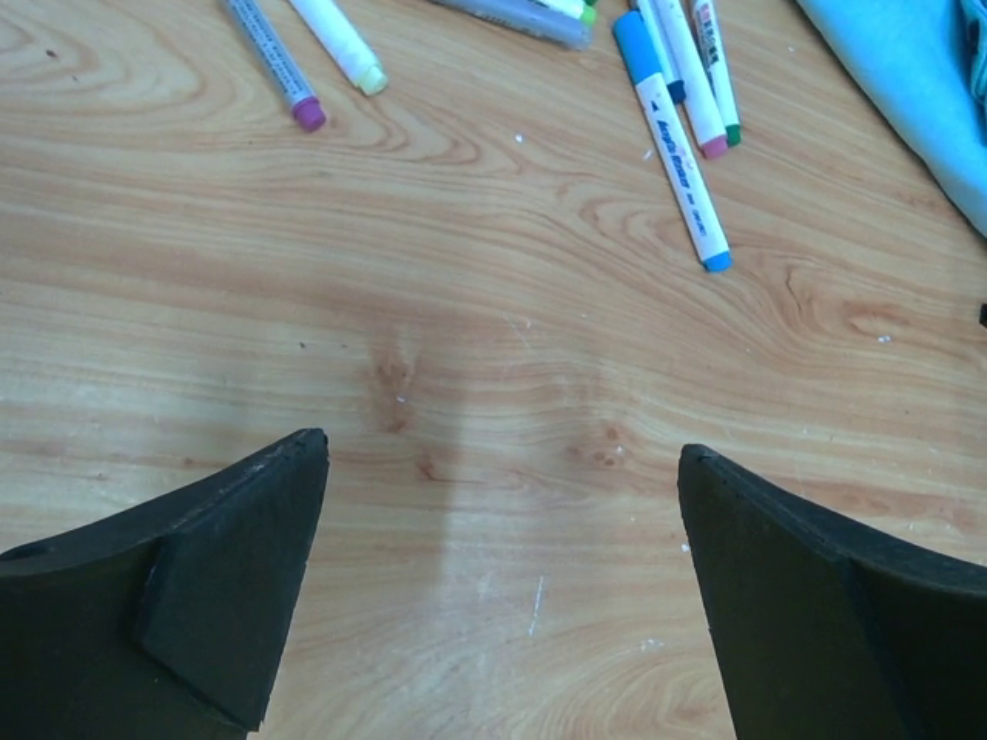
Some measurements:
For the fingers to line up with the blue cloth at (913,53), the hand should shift 215 mm to the right.
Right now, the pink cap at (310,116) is 140 mm from the gripper tips.
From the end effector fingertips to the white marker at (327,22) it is 172 mm.
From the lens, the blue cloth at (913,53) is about 319 mm away.
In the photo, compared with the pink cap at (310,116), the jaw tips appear lower.
